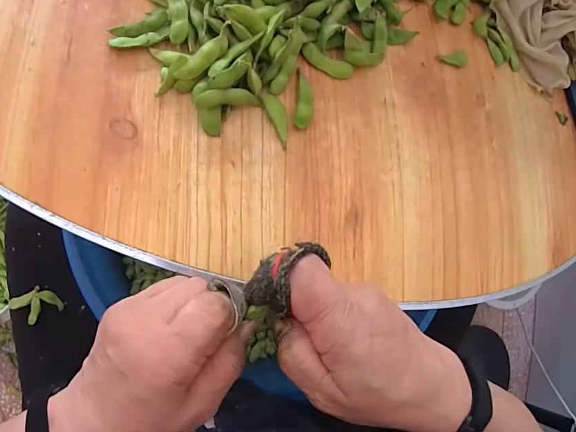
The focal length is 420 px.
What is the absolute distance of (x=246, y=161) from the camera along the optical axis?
10.73 inches

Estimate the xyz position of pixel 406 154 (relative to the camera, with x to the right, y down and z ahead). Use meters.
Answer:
(0.091, -0.048, 0.310)

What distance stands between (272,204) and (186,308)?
0.102m

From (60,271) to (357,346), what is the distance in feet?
1.046

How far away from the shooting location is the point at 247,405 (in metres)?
0.315

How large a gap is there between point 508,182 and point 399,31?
15.8cm

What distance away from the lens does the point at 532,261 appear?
1.108 feet

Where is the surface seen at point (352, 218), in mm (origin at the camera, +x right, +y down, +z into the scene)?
(44, 1, 288)

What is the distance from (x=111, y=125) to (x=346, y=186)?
0.161 meters

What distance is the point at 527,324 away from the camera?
127.2 cm

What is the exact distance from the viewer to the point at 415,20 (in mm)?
339

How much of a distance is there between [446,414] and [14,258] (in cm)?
43.1

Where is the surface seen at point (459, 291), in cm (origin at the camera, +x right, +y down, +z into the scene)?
(13.6, 5.4, 30.7)

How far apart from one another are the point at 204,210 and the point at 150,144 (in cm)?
5.5

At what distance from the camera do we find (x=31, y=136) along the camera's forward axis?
233 mm

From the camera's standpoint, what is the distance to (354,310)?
7.80 inches

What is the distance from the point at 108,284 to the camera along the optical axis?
1.159 feet

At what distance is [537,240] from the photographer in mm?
344
